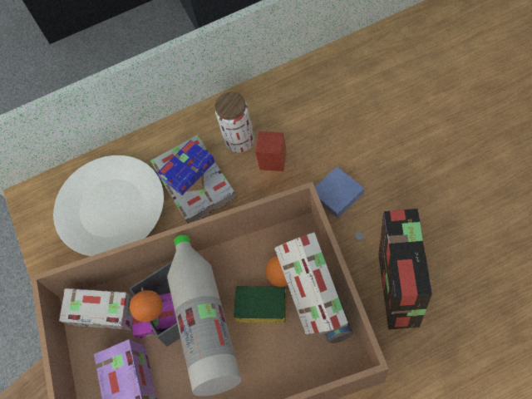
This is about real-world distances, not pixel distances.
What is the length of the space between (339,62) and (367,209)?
0.408 m

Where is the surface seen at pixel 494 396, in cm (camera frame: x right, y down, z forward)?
(42.8, 36.8, 119.2)

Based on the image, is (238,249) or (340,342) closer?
(340,342)

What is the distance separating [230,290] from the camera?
134.0 cm

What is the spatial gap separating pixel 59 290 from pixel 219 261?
1.127 ft

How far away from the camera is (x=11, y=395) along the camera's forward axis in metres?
1.296

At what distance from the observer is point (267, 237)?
4.546 ft

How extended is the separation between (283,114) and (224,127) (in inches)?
7.45

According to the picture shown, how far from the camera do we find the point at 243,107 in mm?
1369

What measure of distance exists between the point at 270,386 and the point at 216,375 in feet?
0.633

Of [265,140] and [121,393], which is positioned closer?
[121,393]

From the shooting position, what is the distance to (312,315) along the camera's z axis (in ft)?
3.910

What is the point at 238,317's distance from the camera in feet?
4.186

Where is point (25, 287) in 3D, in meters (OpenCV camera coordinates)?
(-0.832, 0.303, 2.199)

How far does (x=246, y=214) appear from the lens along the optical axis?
1313mm

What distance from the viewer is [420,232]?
44.39 inches

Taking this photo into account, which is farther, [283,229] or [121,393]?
[283,229]
